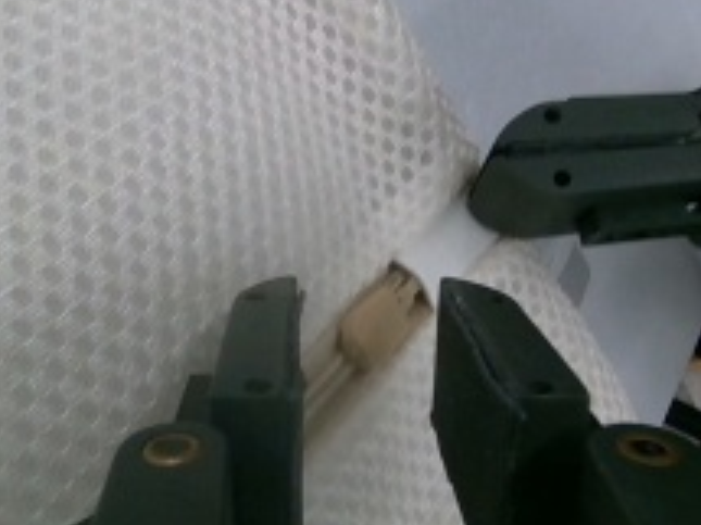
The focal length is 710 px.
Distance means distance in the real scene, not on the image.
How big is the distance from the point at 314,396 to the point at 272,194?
3.9 centimetres

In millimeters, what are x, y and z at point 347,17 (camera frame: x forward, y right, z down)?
(139, -1, -47)

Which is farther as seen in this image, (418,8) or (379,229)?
(418,8)

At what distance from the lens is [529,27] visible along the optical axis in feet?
0.656

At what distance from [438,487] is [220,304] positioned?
5.1 centimetres

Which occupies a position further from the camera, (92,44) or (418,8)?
(418,8)

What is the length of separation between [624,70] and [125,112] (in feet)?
0.546

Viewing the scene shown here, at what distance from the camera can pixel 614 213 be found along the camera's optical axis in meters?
0.129

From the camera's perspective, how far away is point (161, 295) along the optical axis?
101 millimetres

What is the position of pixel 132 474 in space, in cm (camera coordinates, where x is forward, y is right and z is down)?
(6.1, -2.0, 1.9)

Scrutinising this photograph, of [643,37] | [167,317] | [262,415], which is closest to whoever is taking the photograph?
[262,415]

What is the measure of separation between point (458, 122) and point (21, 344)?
9.6 centimetres

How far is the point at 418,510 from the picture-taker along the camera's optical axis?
0.116 metres

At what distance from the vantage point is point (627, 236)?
5.21 inches

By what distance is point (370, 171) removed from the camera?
13.7 cm

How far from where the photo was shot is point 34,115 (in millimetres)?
106

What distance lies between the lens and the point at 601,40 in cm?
22.0

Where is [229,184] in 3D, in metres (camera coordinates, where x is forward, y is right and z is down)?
(0.119, -0.021, -0.013)

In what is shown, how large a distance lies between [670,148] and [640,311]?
9.3 cm

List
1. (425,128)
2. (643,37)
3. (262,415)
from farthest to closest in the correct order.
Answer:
1. (643,37)
2. (425,128)
3. (262,415)

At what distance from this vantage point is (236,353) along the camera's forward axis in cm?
7.9

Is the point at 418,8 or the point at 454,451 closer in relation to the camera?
the point at 454,451
